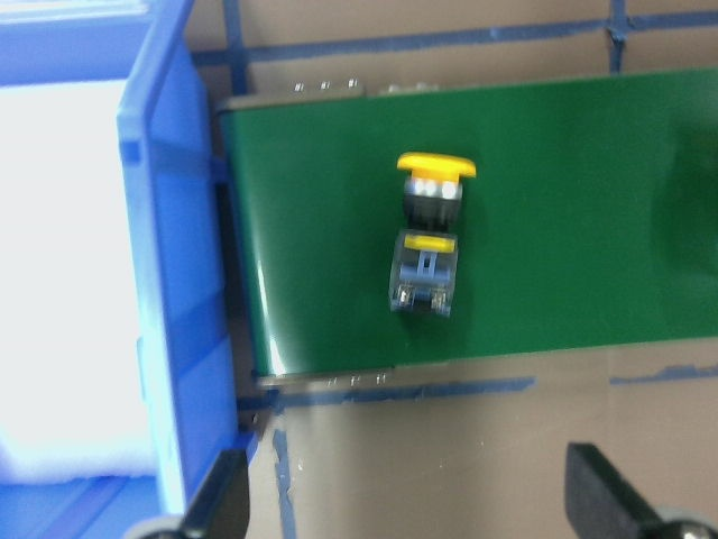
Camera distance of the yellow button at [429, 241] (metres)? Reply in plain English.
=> In this image, the depth of the yellow button at [429, 241] is roughly 0.287 m.
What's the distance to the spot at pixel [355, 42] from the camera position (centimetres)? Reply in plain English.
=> The distance between the lens and the spot at pixel [355, 42] is 34.3 cm.
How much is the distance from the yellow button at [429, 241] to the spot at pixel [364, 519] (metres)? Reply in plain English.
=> A straight line from the yellow button at [429, 241] to the spot at pixel [364, 519] would be 0.241 m long.
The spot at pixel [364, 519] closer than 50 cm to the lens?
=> Yep
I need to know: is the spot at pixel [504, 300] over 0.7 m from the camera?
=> Nope
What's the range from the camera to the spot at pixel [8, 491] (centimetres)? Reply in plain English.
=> Along the camera's viewing axis, the spot at pixel [8, 491] is 36.6 cm out.
